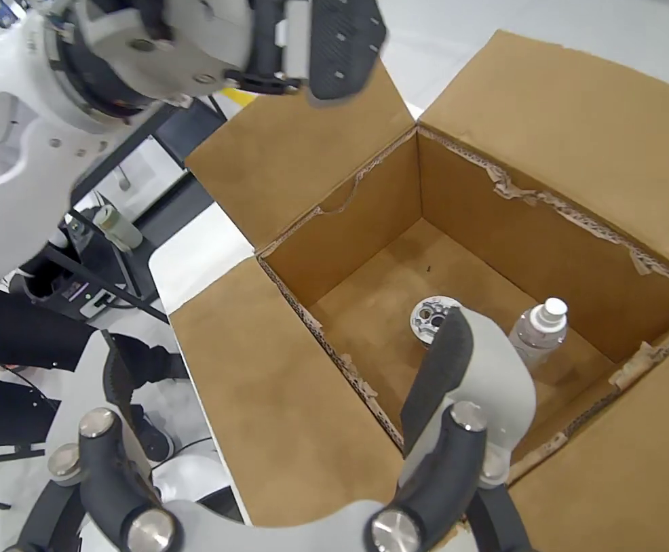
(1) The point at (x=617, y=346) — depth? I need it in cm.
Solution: 34.1
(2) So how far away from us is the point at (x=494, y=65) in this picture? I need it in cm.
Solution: 36.9
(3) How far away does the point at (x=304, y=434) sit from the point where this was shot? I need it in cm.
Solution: 25.4
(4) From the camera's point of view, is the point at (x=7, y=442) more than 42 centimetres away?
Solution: Yes.
